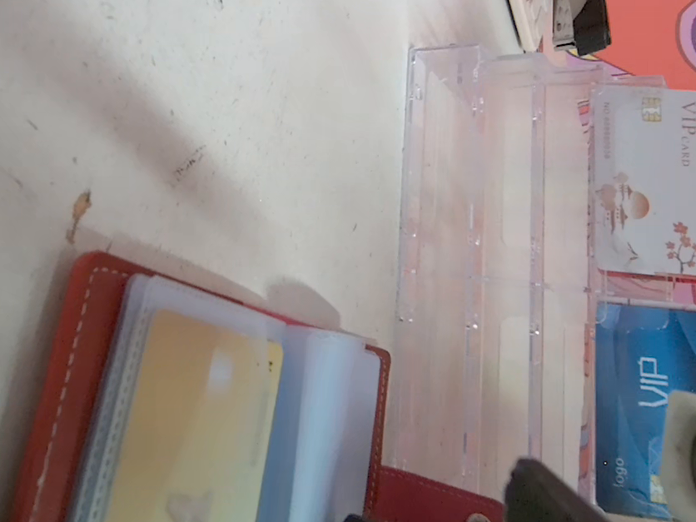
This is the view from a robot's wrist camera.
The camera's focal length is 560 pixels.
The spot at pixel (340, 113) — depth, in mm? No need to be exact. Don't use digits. Two hundred eight millimetres.
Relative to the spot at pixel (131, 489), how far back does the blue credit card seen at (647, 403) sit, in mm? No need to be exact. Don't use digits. One hundred eighty-nine millimetres.
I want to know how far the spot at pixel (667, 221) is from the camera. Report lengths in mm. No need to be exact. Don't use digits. Three hundred seven millimetres.
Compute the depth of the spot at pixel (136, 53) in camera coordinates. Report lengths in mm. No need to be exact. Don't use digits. One hundred eighteen millimetres.
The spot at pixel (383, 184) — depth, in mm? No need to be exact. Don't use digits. Two hundred forty-six millimetres.
